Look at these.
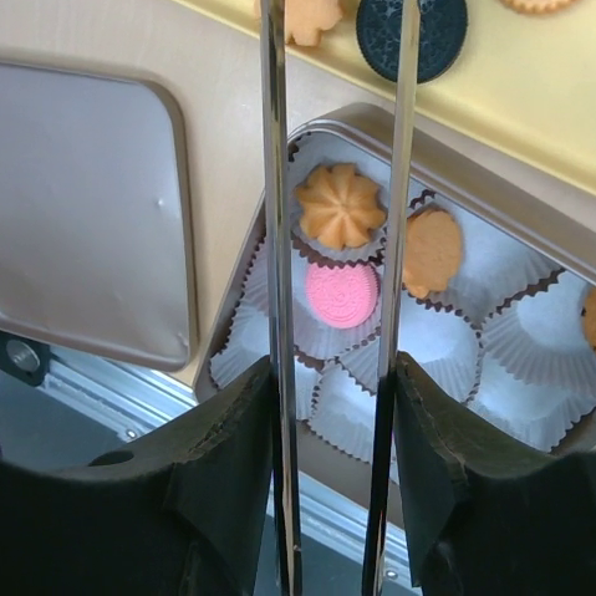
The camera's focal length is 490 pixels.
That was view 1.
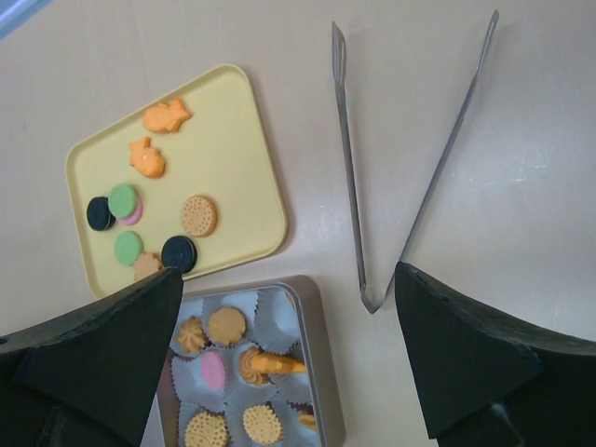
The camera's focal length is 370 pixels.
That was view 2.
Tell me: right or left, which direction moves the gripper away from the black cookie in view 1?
left
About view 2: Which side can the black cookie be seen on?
left
